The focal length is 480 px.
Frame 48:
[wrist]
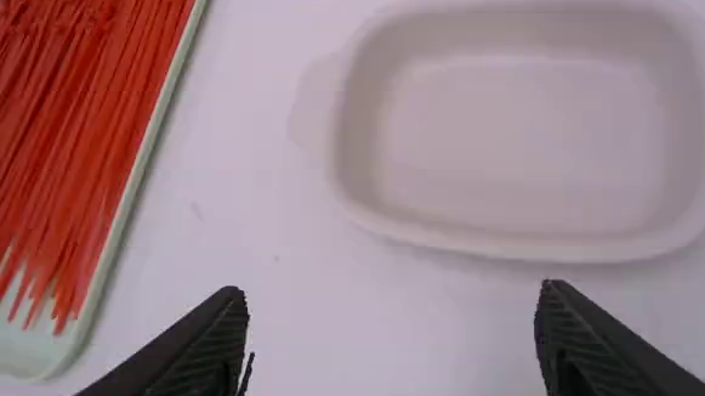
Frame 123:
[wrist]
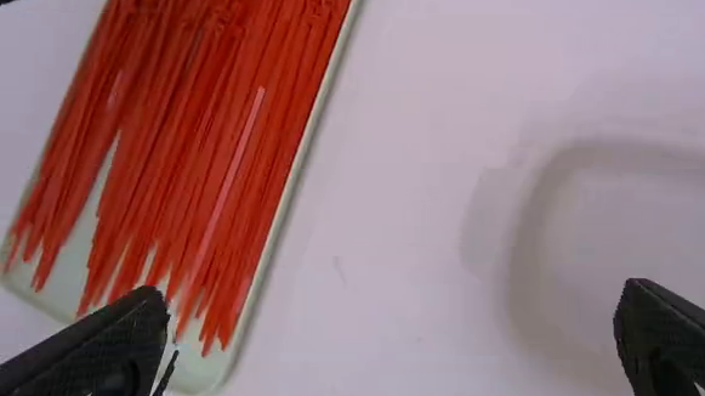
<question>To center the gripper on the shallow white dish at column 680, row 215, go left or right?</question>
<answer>right</answer>
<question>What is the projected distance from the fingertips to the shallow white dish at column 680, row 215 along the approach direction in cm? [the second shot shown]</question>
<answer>15.7 cm</answer>
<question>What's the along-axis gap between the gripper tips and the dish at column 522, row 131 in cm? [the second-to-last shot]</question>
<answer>17.7 cm</answer>
